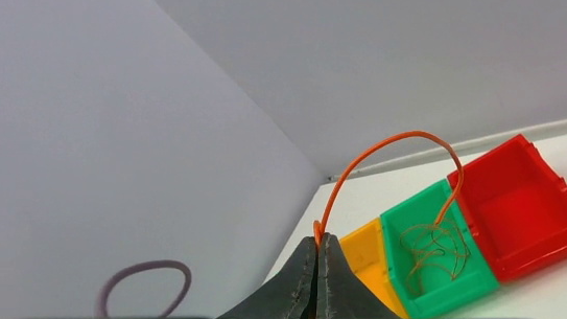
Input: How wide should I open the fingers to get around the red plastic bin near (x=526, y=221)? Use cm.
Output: Approximately 12.1 cm.
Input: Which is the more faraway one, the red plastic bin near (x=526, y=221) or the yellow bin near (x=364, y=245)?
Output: The yellow bin.
